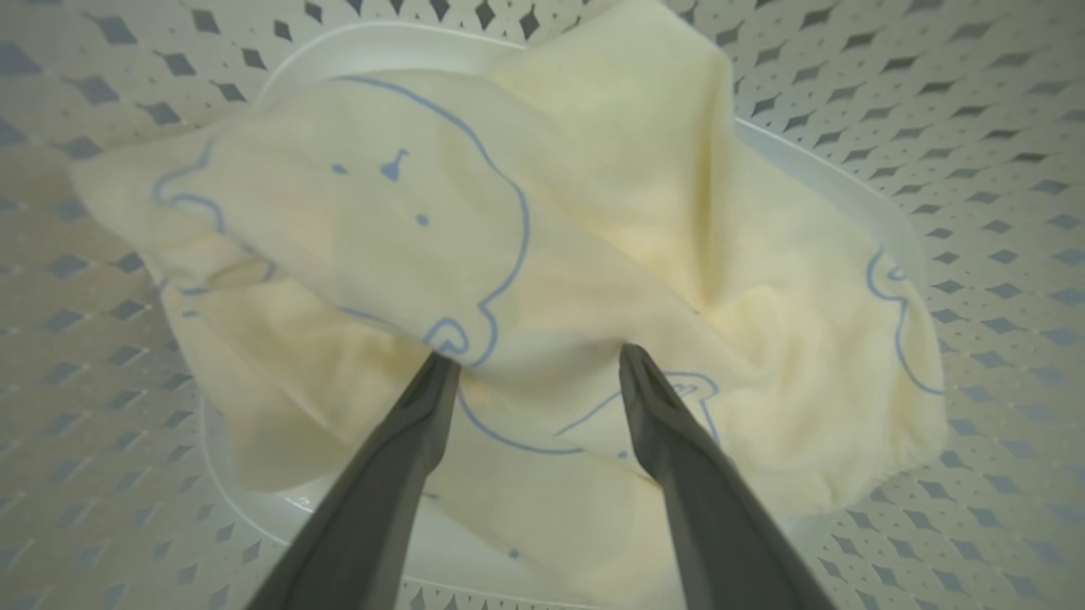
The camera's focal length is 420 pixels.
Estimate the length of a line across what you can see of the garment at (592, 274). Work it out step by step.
True size ≈ 16.3 cm
Edge pixels: (231, 441), (796, 181)
Apparent size = √((796 − 231)² + (441 − 181)²) = 622 px
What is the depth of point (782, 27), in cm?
9.3
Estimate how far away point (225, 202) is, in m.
0.075
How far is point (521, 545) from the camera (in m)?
0.123
